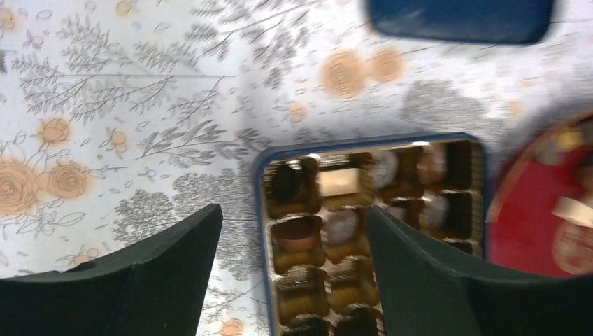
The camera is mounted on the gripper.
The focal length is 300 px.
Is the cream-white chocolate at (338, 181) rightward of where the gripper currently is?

Yes

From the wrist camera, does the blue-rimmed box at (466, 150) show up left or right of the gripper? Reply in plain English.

Right, I think.

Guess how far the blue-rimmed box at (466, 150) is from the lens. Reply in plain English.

About 23.9 cm from the camera.

